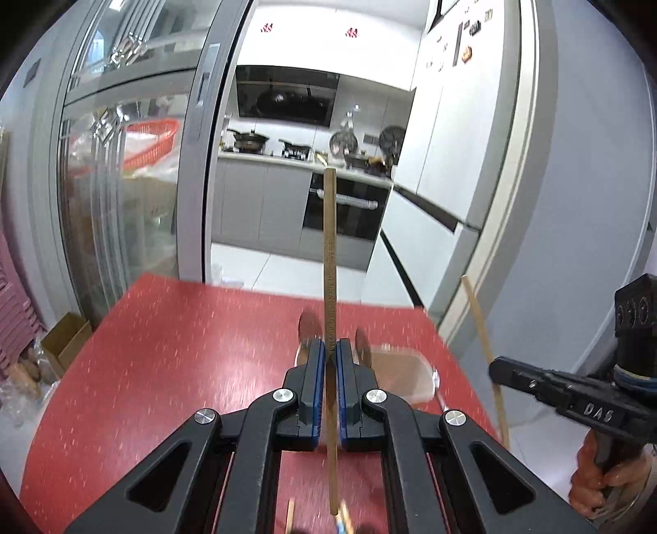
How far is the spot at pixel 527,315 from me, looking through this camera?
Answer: 20.5 in.
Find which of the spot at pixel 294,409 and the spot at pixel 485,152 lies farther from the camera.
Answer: The spot at pixel 485,152.
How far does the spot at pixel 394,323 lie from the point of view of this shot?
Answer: 23.0 in.
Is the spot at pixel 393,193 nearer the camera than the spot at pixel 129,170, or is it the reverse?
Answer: The spot at pixel 129,170.
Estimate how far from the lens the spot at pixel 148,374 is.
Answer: 11.9 in.
